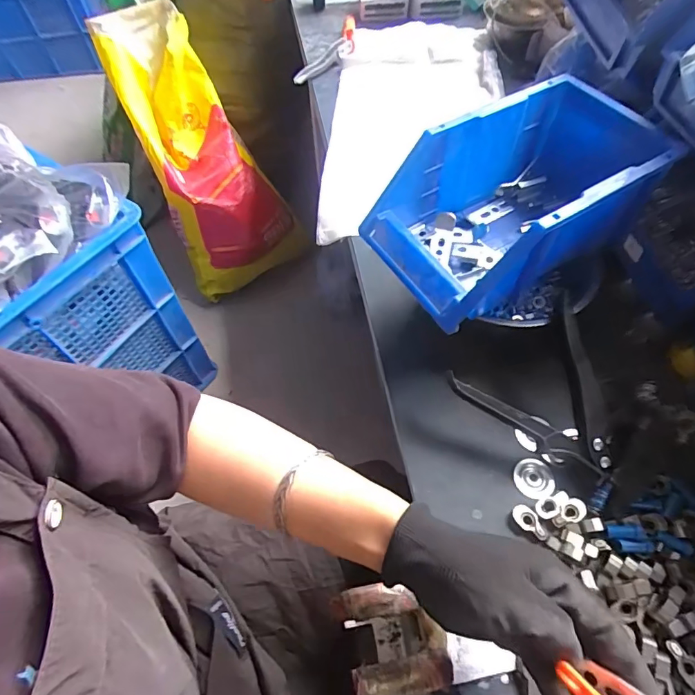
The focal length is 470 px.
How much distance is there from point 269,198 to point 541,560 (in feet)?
3.534

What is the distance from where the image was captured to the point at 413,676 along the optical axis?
1.075ft

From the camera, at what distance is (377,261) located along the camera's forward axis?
0.608 meters

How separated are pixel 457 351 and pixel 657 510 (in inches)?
9.30

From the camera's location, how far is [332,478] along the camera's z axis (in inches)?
13.00

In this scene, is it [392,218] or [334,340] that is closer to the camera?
[392,218]

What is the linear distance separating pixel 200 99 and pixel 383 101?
1.533ft

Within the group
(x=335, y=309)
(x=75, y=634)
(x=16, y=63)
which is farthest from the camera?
(x=16, y=63)

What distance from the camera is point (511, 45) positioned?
2.700ft

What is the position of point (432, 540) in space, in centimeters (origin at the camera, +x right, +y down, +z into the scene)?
(5.3, 11.9, 28.6)

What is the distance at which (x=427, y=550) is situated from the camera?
282 millimetres

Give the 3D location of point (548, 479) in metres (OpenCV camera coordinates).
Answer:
(0.190, 0.125, 0.437)

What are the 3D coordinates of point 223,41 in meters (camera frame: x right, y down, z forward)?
(-0.299, -0.740, 1.125)

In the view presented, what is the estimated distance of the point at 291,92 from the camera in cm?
118.6

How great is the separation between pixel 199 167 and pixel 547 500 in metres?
1.039

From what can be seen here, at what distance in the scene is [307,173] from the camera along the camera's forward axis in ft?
4.674

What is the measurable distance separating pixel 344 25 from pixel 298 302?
25.80 inches

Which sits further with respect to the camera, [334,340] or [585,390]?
[334,340]

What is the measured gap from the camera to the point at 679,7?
0.419 m

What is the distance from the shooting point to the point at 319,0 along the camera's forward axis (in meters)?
0.969

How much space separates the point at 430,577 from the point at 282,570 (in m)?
0.262

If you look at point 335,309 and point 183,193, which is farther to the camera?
point 335,309

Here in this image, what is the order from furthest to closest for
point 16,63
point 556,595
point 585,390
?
point 16,63
point 585,390
point 556,595
